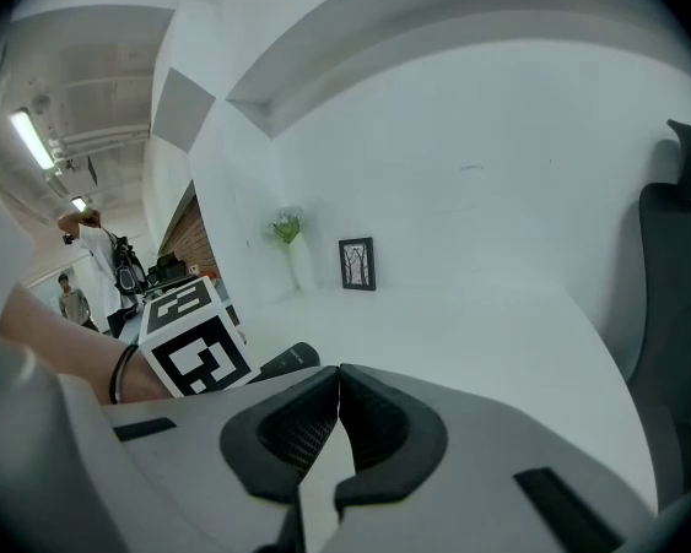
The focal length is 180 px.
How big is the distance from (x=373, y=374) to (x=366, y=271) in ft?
1.431

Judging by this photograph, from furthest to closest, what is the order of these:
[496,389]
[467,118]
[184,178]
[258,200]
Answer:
[184,178], [258,200], [467,118], [496,389]

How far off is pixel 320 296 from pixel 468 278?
1.342 feet

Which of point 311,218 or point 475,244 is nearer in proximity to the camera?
point 475,244

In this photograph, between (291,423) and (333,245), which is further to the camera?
(333,245)

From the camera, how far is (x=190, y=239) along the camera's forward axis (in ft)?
4.800

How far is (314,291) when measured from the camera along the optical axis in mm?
614

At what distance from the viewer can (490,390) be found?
6.98 inches

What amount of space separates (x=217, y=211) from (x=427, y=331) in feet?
2.434

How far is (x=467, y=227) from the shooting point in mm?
361

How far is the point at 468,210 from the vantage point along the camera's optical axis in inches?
13.64

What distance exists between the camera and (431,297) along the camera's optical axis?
1.366 ft

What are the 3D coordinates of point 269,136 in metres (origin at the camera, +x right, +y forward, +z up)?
(-0.266, 0.527, 0.490)

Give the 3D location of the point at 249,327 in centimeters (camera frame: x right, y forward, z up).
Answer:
(-26.4, 46.9, -14.3)

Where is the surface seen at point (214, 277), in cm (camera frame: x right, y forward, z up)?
(-105.9, 131.0, -1.4)

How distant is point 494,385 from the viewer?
0.595ft

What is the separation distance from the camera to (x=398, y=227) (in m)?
0.448

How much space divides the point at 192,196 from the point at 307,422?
5.113 ft

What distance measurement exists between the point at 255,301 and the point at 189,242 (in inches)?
61.97

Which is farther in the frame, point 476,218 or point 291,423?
point 476,218

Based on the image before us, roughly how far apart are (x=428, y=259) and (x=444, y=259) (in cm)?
3.9

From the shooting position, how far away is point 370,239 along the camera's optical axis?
0.496 m

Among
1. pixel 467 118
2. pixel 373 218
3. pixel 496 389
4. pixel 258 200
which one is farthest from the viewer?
pixel 258 200
